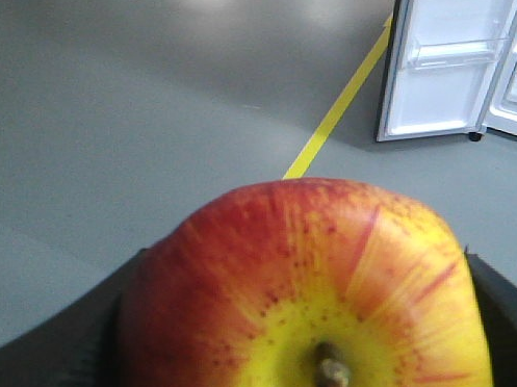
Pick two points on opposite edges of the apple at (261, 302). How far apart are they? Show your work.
Actual size ≈ 6.3 cm
Opposite edges: (122, 302), (475, 302)
Size in the image = 475 - 122 = 353 px
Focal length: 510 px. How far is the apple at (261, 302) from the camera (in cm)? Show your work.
Depth = focal length × actual size / size in the image = 510 × 6.3 / 353 = 9.1 cm
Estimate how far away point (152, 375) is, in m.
0.086
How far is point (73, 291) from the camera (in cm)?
143.0
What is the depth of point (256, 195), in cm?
9.5
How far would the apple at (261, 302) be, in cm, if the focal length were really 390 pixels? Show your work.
Depth = focal length × actual size / size in the image = 390 × 6.3 / 353 = 7.0 cm
